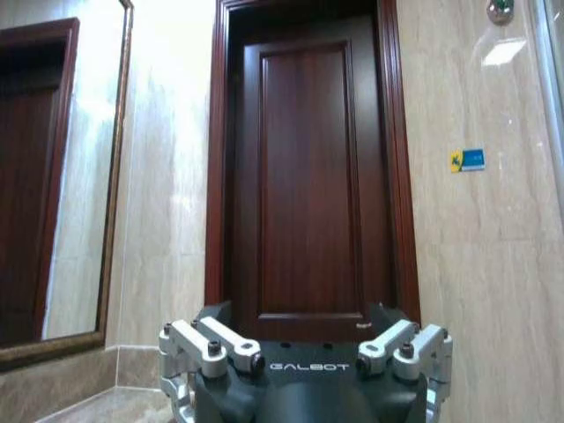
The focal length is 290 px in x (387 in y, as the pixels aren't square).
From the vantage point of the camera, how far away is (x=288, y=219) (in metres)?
1.257

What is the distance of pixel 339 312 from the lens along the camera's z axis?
1.170 metres

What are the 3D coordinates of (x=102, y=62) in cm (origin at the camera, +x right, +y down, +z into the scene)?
(-83.2, -51.9, 128.9)

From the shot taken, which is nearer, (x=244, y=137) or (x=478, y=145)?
(x=478, y=145)

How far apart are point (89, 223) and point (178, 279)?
381 mm

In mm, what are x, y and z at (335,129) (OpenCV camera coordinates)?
(222, -289, 1290)

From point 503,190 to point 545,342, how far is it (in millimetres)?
411

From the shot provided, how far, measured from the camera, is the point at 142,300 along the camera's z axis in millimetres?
1188

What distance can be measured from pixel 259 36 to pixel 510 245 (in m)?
1.263

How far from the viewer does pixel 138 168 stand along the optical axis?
1.289 m

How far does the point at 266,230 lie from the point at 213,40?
2.262 feet

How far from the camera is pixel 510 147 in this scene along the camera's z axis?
1.085 meters

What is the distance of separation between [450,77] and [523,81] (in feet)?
0.865

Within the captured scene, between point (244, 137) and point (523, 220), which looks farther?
point (244, 137)

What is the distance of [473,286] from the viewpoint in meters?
1.029

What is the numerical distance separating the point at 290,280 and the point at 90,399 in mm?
790

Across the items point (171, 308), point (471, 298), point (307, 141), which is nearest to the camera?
point (471, 298)

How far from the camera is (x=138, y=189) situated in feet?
4.178

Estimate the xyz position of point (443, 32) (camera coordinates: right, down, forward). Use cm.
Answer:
(66.1, -57.4, 119.3)

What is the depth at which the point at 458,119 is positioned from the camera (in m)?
1.128

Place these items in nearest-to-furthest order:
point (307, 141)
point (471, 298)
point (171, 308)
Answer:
point (471, 298)
point (171, 308)
point (307, 141)

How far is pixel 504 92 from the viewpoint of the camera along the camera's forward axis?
3.671ft

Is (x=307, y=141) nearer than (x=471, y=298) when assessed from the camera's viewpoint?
No
